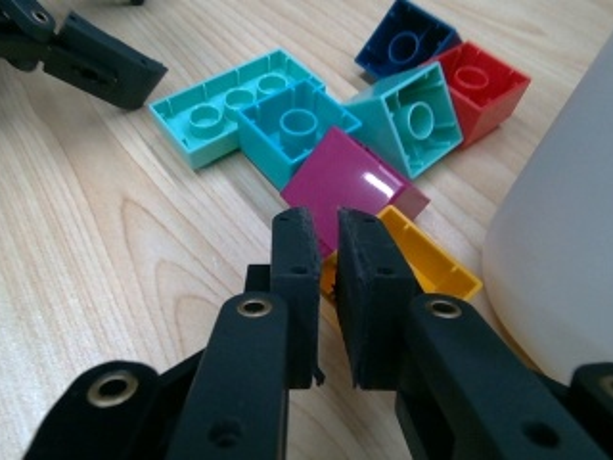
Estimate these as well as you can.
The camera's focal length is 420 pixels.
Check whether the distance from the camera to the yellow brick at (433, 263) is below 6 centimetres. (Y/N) N
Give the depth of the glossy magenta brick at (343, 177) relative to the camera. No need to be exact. 11 centimetres
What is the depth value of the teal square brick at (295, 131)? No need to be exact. 15 centimetres
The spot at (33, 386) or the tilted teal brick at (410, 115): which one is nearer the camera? the spot at (33, 386)
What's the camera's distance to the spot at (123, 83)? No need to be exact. 16 centimetres
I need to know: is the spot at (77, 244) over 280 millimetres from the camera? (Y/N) N
